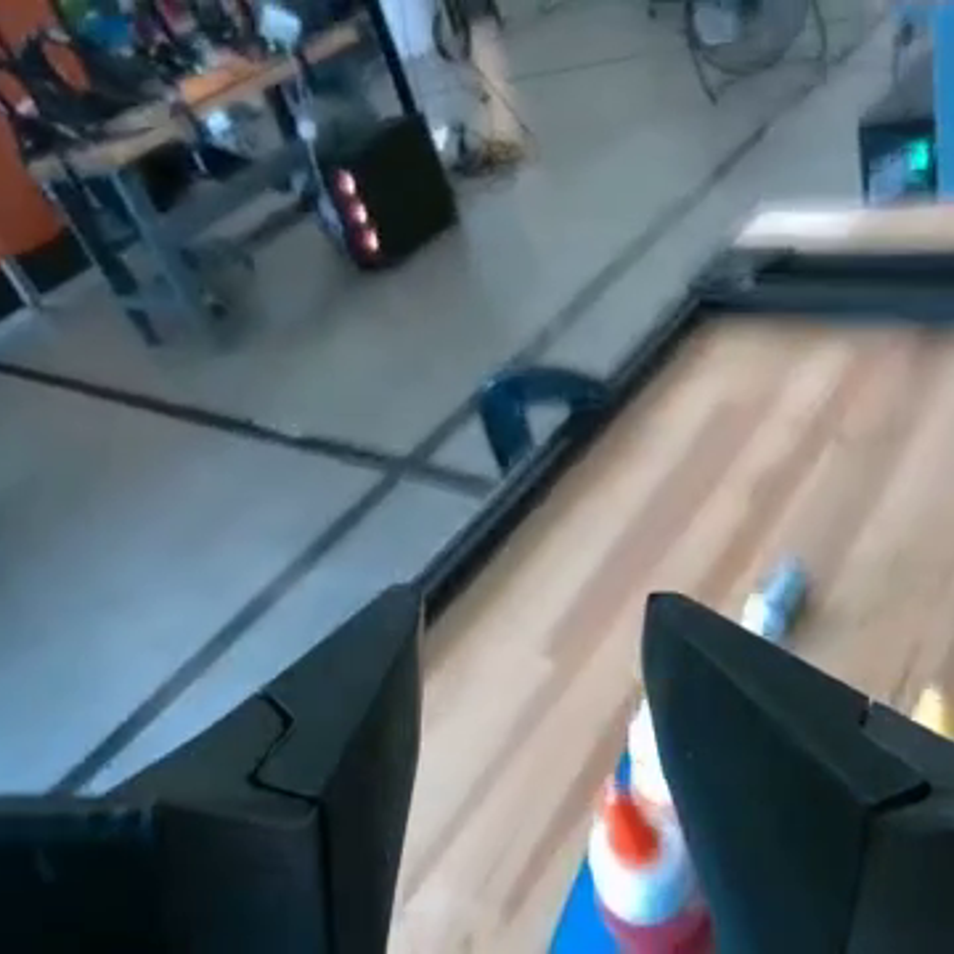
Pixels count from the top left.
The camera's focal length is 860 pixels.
Prompt: what's the side-to-side gap from the fingers to the red-capped bottle @ (653,910)
Tell me briefly.
Response: Probably 3.8 cm right.

Prompt: How far must the jaws travel forward to reach the level of the red-capped bottle @ (653,910)? Tell me briefly.
Response: Something like 8.0 cm.

Prompt: Vertically, in the gripper's view, how far is the red-capped bottle @ (653,910) from the jaws' center line? Tell me briefly.
Response: 13.0 cm down.

